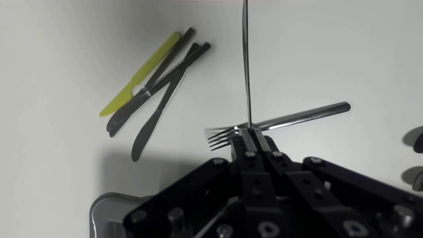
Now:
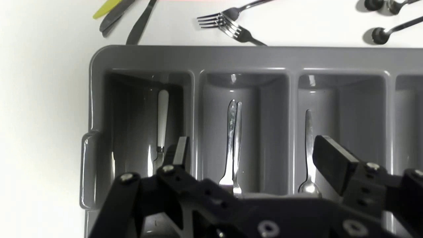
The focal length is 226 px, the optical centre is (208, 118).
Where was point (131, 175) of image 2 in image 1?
on the gripper
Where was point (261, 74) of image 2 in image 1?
out of view
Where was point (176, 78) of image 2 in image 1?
hidden
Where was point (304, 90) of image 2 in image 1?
hidden
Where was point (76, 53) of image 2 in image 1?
[84, 150]
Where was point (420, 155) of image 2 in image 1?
out of view
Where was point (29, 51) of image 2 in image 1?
[40, 142]
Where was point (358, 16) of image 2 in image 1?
[402, 151]
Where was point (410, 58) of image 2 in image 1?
out of view
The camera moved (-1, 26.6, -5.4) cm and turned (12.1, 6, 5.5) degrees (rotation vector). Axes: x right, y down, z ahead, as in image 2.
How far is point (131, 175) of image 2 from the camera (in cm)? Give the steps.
In image 1: it moves with the camera, so can't triangulate
Depth: about 10.8 cm
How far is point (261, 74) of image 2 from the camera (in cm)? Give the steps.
In image 1: out of view, so can't triangulate
Depth: about 29.5 cm
